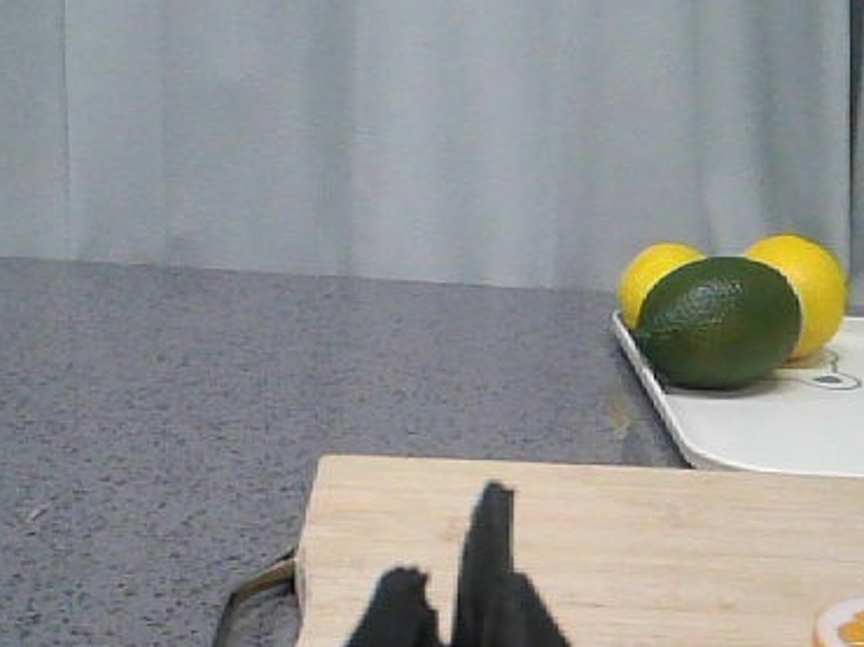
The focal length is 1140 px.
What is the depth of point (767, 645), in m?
0.308
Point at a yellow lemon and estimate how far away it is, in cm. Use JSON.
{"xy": [816, 274], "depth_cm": 60.2}
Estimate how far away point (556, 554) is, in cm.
35.2
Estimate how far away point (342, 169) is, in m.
0.753
